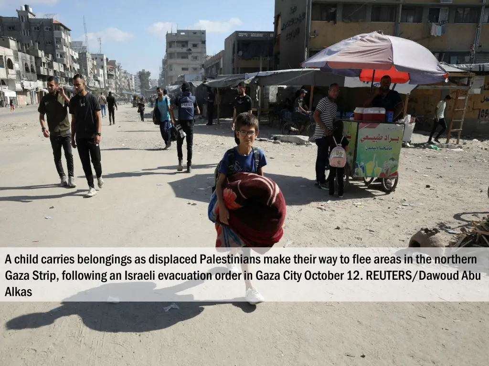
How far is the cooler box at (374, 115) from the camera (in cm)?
597.7
